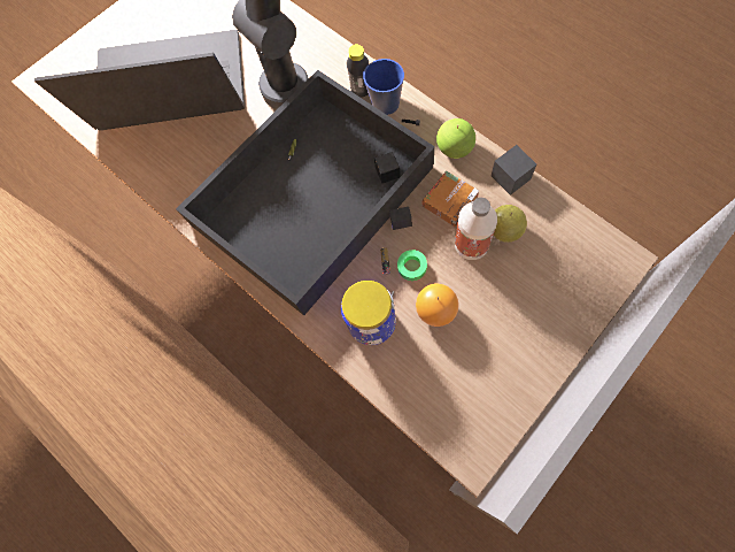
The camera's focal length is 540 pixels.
Question: What's the z-distance of the laptop at (x=155, y=82) from the camera? Roughly is fine.
Answer: 105 centimetres.

Question: As seen in the photo, which lies farther from the camera: pixel (x=459, y=230) or pixel (x=319, y=173)?
Answer: Pixel (x=319, y=173).

Question: what depth is the cup at (x=384, y=81) at
Roughly is fine.
Answer: 115 centimetres.

Question: How much depth separates pixel (x=145, y=422) from the cube at (x=513, y=169)? Roughly is fine.
Answer: 36 centimetres.

